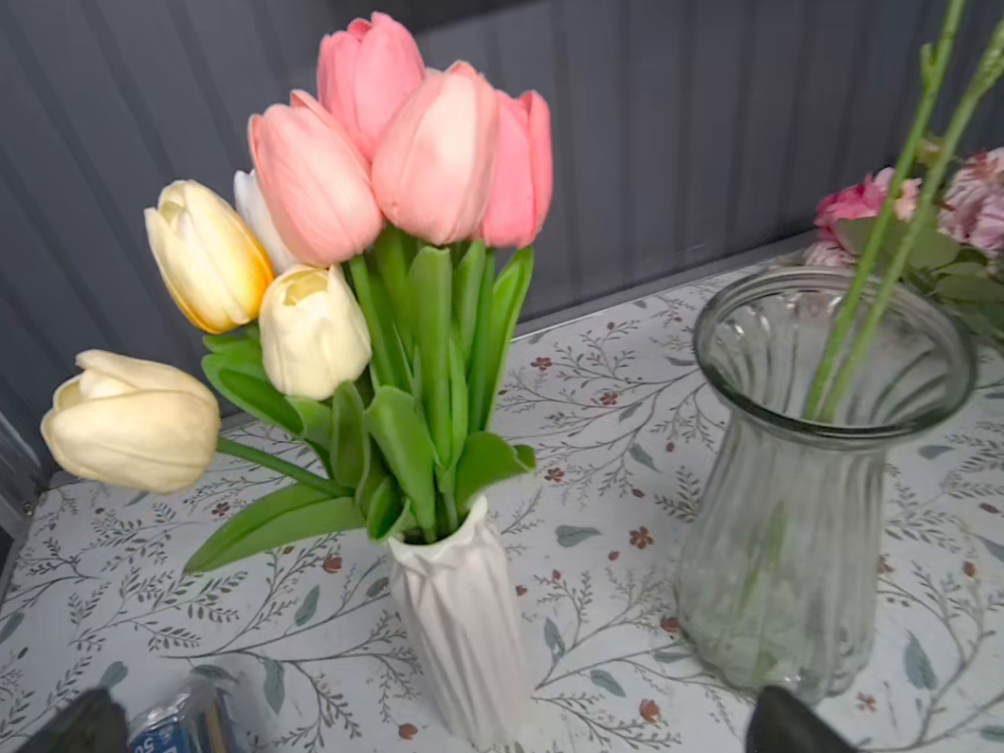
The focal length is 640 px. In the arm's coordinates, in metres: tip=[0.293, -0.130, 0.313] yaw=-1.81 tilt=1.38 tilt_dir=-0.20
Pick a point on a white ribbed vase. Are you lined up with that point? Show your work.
White ribbed vase: pixel (459, 626)
Spot straight below the gripper: below the image
Gap right in the image ≈ -0.022 m
Gap up in the image ≈ 0.112 m
Image right, in the arm's axes = (cos(yaw), sin(yaw)) = (cos(-1.81), sin(-1.81)) = (-0.237, -0.972)
Image up, in the arm's axes = (-sin(yaw), cos(yaw)) = (0.972, -0.237)
Move = gap right × image right + gap up × image up = -0.022 × (-0.237, -0.972) + 0.112 × (0.972, -0.237) = (0.114, -0.005) m
Target = tip + move = (0.293, -0.130) + (0.114, -0.005) = (0.407, -0.135) m
Distance to move = √(0.114² + (-0.005)²) = 0.114 m
Lined up (within 0.02 m)? 0.114 ≥ 0.02, so no
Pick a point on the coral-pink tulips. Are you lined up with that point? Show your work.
Coral-pink tulips: pixel (406, 155)
Spot straight below the gripper: below the image
Gap right in the image ≈ 0.002 m
Gap up in the image ≈ 0.120 m
Image right, in the arm's axes = (cos(yaw), sin(yaw)) = (cos(-1.81), sin(-1.81)) = (-0.237, -0.972)
Image up, in the arm's axes = (-sin(yaw), cos(yaw)) = (0.972, -0.237)
Move = gap right × image right + gap up × image up = 0.002 × (-0.237, -0.972) + 0.120 × (0.972, -0.237) = (0.116, -0.030) m
Target = tip + move = (0.293, -0.130) + (0.116, -0.030) = (0.409, -0.160) m
Distance to move = √(0.116² + (-0.030)²) = 0.120 m
Lined up (within 0.02 m)? 0.120 ≥ 0.02, so no
